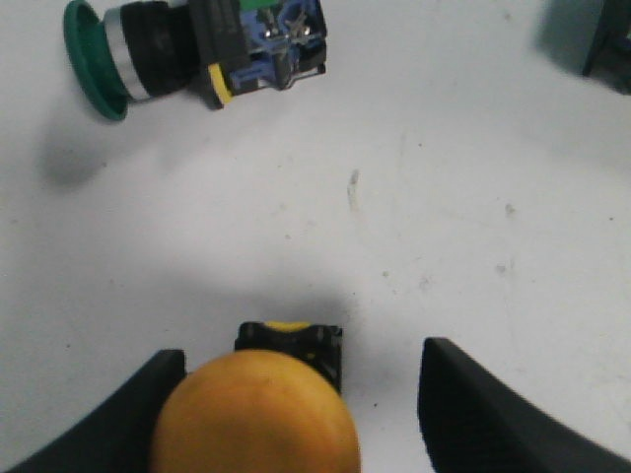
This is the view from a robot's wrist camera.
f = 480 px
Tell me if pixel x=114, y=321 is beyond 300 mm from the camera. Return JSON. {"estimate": false}
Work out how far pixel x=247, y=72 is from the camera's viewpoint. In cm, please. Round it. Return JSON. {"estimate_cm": 16}
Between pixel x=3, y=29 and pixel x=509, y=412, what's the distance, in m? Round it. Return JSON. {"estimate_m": 0.21}
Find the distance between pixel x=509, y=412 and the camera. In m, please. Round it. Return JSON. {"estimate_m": 0.07}
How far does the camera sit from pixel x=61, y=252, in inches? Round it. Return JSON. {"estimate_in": 7}
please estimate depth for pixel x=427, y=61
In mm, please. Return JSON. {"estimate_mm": 169}
